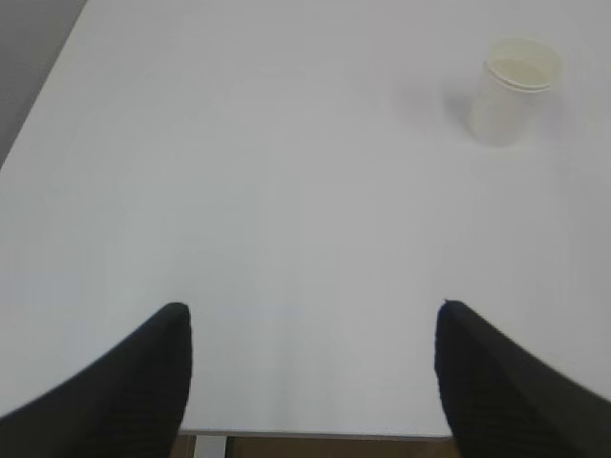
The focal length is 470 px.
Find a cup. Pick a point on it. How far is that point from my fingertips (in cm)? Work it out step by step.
Where the fingertips would meet: at (314, 337), depth ≈ 12.0 cm
Cup: at (522, 67), depth ≈ 44.8 cm
Forward = object depth - fingertip depth = 44.8 - 12.0 = 32.8 cm
Right of the fingertips ≈ 20.3 cm
Down from the fingertips ≈ -17.0 cm
Total distance = √(forward² + right² + down²) = √(32.8² + 20.3² + (-17.0)²) = 42.2 cm
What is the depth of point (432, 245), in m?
0.405
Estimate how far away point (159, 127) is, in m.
0.483
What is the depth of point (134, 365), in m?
0.087
